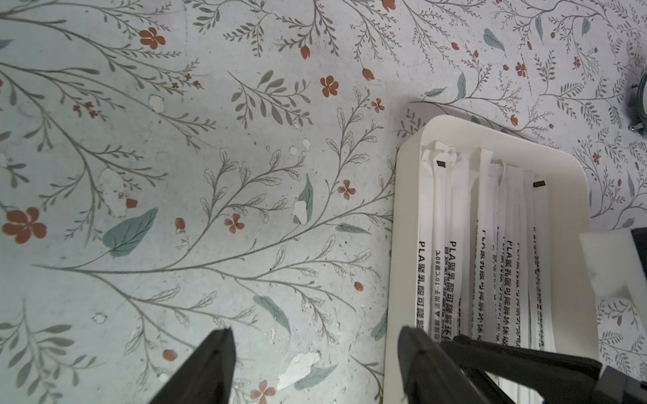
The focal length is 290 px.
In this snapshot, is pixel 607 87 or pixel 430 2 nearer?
pixel 430 2

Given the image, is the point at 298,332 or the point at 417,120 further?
the point at 417,120

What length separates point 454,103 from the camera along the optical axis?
26.6cm

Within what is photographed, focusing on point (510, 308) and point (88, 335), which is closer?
point (88, 335)

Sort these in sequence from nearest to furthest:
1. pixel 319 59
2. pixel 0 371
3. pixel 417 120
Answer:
pixel 0 371 < pixel 319 59 < pixel 417 120

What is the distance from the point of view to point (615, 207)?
0.34 metres

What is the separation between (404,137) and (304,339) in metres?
0.17

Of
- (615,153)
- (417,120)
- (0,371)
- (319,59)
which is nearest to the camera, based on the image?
(0,371)

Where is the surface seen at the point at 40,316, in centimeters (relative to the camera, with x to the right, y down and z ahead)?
(-14.7, 5.5, 15.5)

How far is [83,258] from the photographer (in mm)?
163

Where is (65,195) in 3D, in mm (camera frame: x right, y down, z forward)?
(-143, -4, 162)

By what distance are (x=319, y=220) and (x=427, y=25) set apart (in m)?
0.21

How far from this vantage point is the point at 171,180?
0.18 meters

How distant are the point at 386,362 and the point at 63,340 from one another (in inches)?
7.68

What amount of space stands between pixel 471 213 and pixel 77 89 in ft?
0.96

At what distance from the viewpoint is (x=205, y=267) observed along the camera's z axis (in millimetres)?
183

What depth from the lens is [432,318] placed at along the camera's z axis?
0.22 m

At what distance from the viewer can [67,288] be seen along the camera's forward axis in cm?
15.9

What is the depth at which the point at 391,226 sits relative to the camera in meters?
0.23

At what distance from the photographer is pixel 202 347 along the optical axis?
0.09 metres

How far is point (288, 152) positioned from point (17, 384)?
0.18 metres

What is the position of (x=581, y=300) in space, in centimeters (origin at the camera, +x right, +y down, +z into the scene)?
(22.2, 7.9, 24.9)
